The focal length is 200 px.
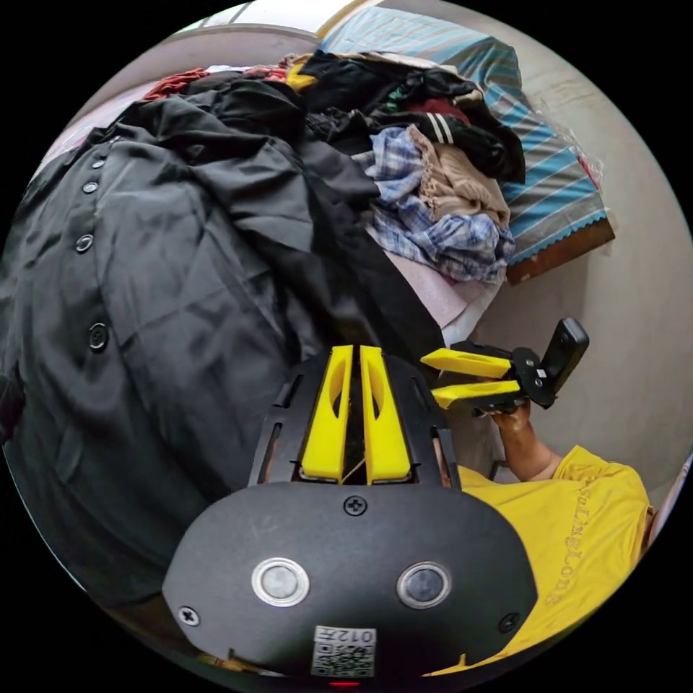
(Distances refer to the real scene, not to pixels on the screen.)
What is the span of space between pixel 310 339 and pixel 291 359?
28 mm

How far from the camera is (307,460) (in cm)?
6.4

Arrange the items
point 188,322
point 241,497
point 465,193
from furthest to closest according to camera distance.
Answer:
point 465,193, point 188,322, point 241,497

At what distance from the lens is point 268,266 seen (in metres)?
0.184

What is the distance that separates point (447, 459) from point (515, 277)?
107.3cm

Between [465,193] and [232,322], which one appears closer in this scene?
[232,322]

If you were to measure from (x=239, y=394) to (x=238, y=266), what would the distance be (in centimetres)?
12.5

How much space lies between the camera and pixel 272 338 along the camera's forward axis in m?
0.171

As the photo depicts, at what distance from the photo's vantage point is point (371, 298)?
0.698 feet

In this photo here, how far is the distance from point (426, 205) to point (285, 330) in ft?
1.138

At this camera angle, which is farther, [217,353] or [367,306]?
[367,306]

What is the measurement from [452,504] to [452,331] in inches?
13.45

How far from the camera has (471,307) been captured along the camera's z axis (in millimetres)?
409

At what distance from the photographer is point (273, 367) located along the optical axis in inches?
6.45

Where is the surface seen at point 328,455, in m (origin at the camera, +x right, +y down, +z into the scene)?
(-0.007, 0.036, 0.066)

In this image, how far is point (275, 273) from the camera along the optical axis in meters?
0.186

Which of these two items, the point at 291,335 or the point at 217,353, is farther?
the point at 291,335

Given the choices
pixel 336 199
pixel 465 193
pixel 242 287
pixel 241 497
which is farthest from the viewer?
pixel 465 193

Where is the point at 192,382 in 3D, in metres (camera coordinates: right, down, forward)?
(-0.119, 0.023, 0.126)

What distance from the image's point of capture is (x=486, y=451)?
1.869 meters

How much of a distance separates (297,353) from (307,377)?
0.286 feet

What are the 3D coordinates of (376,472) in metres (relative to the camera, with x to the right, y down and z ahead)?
(0.009, 0.040, 0.061)

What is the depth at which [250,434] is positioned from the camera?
0.449ft
